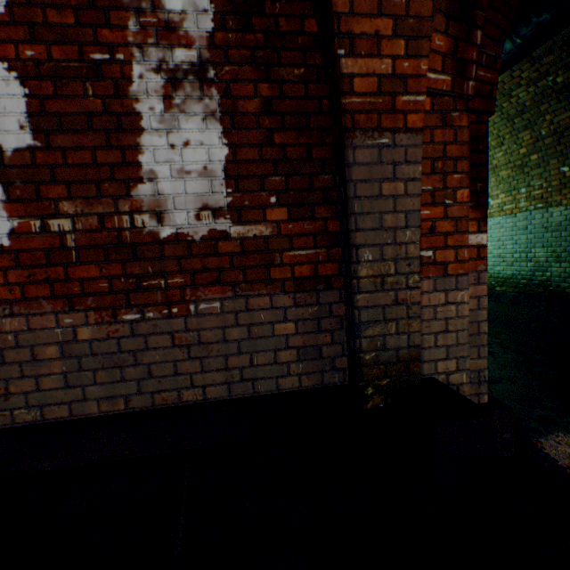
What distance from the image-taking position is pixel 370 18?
1.51 metres

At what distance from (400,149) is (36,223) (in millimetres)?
2116

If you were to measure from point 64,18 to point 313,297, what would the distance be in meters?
2.09

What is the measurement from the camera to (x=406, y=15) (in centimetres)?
153

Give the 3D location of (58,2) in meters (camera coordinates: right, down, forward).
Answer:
(-1.22, -1.52, 1.53)

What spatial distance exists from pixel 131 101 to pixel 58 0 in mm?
599

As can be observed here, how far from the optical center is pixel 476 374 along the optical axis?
2152 millimetres

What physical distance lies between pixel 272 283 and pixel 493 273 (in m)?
6.83

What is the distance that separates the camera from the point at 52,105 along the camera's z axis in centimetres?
157

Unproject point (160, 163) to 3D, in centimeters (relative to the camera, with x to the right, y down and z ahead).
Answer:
(-73, -71, 167)

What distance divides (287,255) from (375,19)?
1.34 meters

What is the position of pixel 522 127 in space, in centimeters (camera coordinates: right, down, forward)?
(437, -290, 525)

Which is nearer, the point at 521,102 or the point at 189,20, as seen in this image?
the point at 189,20

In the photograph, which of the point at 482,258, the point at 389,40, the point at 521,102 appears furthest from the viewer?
the point at 521,102

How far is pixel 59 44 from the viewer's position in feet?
5.09

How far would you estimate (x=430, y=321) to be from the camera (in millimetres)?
1889

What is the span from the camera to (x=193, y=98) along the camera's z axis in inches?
65.6

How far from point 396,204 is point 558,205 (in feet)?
18.1

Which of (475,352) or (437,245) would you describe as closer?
(437,245)

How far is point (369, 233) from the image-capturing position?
1.68 meters

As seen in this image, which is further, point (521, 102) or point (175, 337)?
point (521, 102)

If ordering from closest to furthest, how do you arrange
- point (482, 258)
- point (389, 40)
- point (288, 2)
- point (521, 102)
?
1. point (389, 40)
2. point (288, 2)
3. point (482, 258)
4. point (521, 102)

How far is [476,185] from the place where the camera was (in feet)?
6.62
